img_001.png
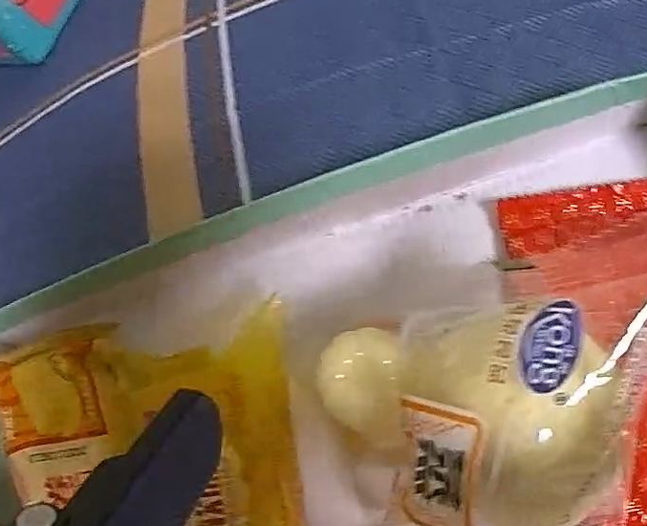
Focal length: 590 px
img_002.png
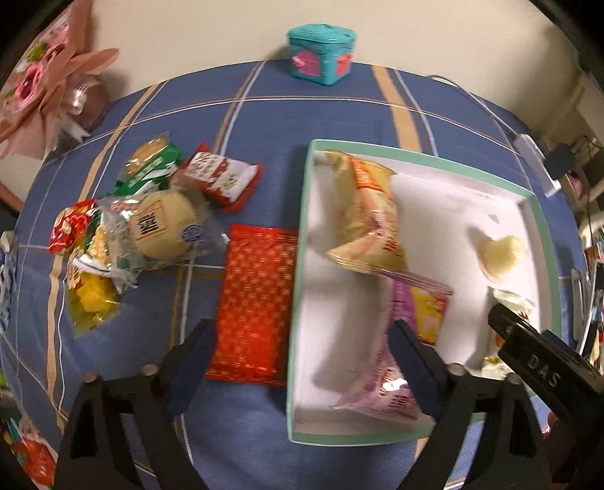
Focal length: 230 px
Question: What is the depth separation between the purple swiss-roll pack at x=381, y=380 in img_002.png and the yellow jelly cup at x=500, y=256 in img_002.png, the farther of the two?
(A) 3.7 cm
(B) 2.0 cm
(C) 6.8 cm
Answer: A

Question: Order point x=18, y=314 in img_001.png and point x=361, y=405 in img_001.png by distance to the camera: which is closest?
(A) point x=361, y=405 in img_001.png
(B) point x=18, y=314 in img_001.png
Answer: A

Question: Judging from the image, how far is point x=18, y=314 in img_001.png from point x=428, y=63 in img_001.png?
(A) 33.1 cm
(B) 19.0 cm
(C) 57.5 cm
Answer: B

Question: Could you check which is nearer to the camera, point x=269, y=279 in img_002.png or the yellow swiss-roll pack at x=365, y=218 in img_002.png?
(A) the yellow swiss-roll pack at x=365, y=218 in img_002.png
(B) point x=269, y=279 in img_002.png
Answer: A

